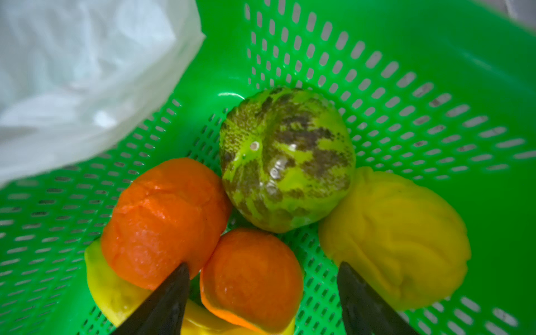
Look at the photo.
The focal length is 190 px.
(1) Which of the yellow lemon-like fruit at (397, 243) or the bumpy green fruit at (287, 156) could be slid right, as the camera sees it, without getting any closer to the other?
Solution: the yellow lemon-like fruit
(2) Suppose the image were accidentally flipped top-to-bottom. On which side of centre would the yellow lemon-like fruit at (397, 243) then be, right or left?
Solution: right
(3) If the photo is trimmed a little at a time from the top, which of the yellow lemon-like fruit at (397, 243) or the bumpy green fruit at (287, 156) gets cut off first?
Solution: the bumpy green fruit
